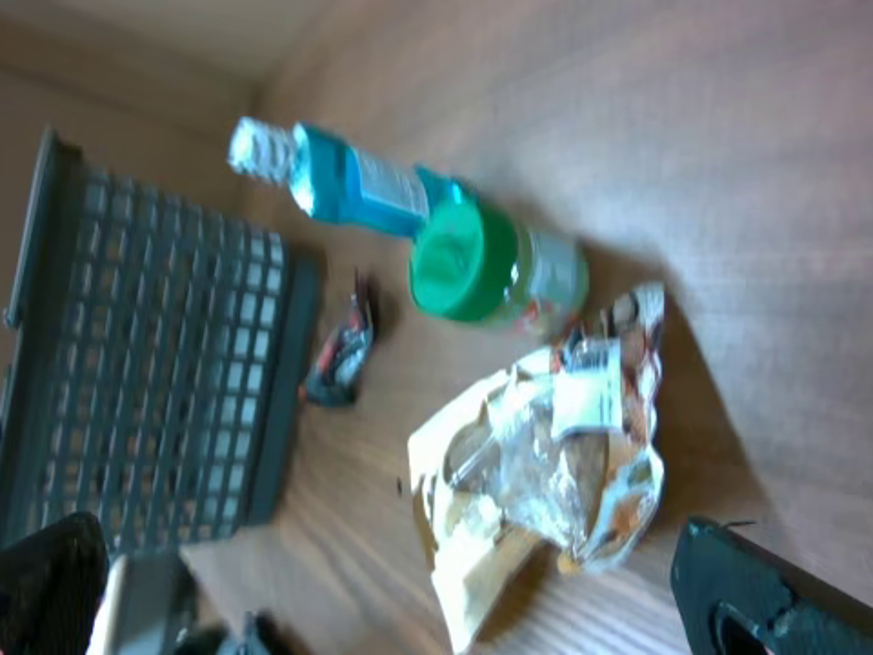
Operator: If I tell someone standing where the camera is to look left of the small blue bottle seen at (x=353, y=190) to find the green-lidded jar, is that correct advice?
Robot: no
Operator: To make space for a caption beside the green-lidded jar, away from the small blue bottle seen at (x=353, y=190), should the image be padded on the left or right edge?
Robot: right
